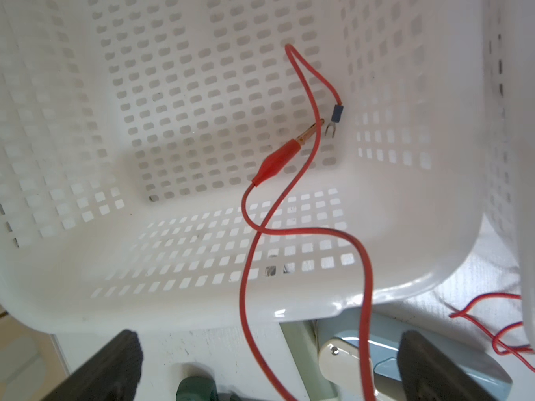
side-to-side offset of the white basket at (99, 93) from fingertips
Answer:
left: 13.9 cm
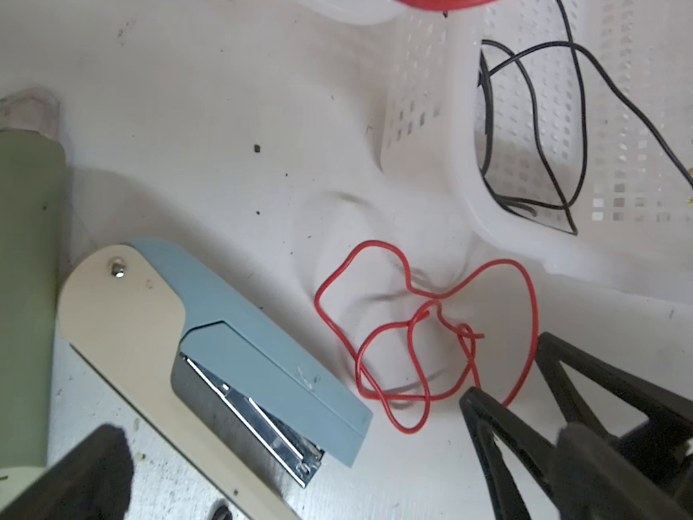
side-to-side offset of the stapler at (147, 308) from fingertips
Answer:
left: 7.1 cm
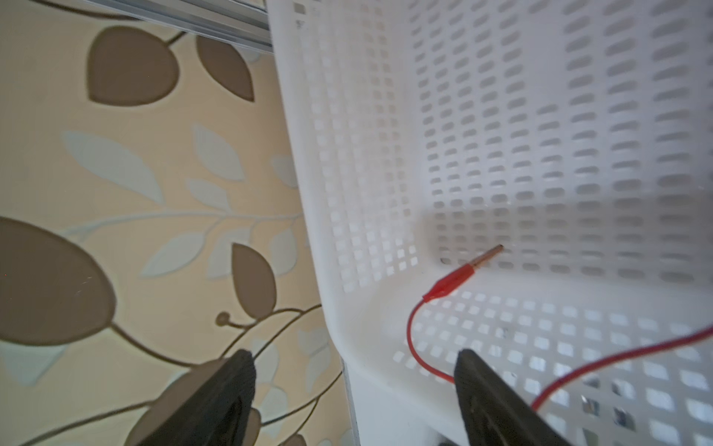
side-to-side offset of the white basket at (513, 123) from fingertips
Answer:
right: 10.8 cm
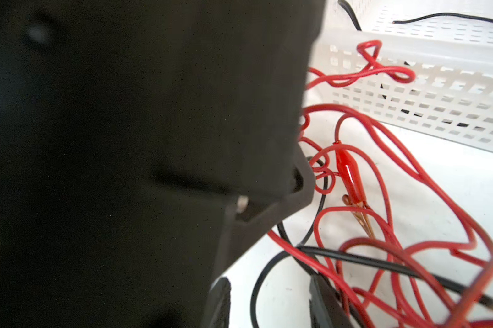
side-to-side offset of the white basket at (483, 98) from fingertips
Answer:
right: 14.1 cm
